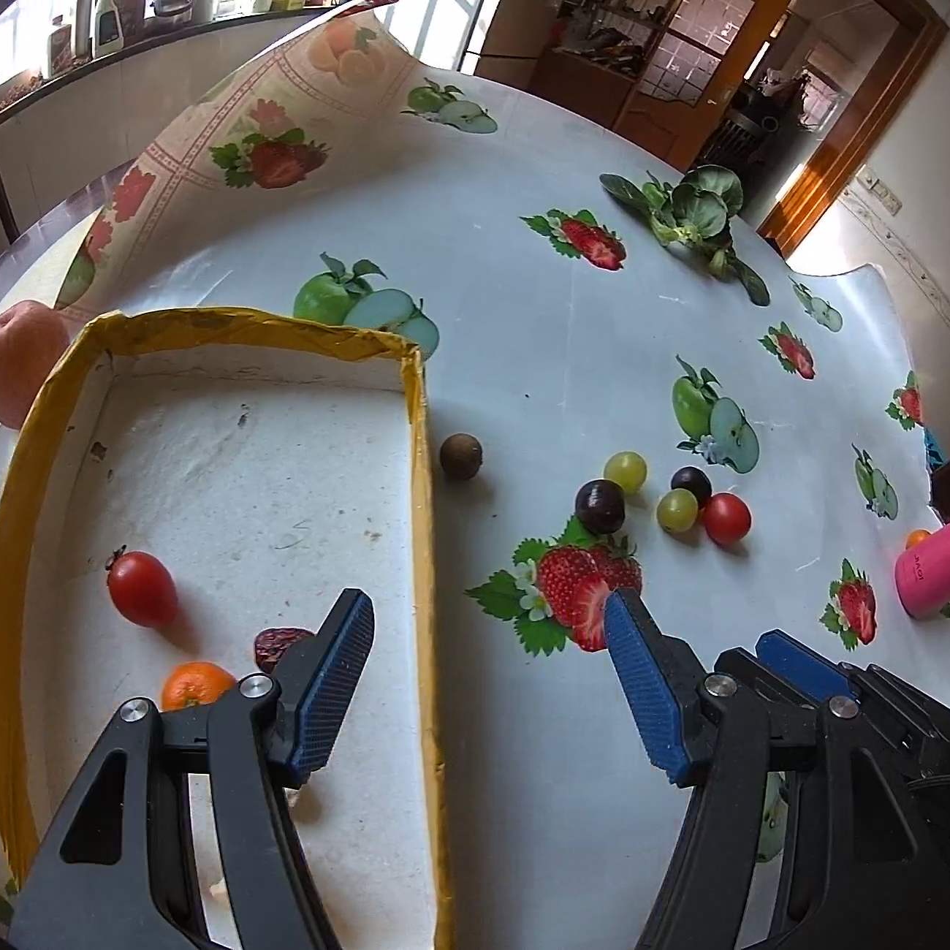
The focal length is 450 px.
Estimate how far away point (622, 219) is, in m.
0.35
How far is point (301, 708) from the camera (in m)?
0.07
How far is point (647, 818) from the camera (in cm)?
16.2
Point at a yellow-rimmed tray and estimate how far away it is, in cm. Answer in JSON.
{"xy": [423, 468], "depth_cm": 17.6}
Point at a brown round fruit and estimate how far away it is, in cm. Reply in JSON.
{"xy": [461, 455], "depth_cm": 21.0}
